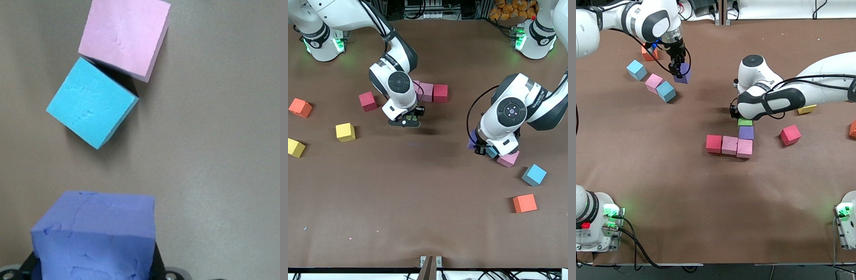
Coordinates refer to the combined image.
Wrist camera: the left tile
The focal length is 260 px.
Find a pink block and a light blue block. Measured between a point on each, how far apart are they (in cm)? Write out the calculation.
Pink block: at (124, 37), depth ≈ 21.5 cm
Light blue block: at (91, 101), depth ≈ 23.2 cm
Difference across the image ≈ 5.7 cm
Depth difference = 23.2 − 21.5 = 1.7 cm
Straight-line distance = √(difference across the image² + depth difference²) = √(5.7² + 1.7²) = 5.9 cm
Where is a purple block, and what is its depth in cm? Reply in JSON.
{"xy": [95, 254], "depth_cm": 12.3}
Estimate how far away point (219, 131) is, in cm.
27.7
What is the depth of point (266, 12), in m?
0.25
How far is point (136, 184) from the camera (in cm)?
30.5
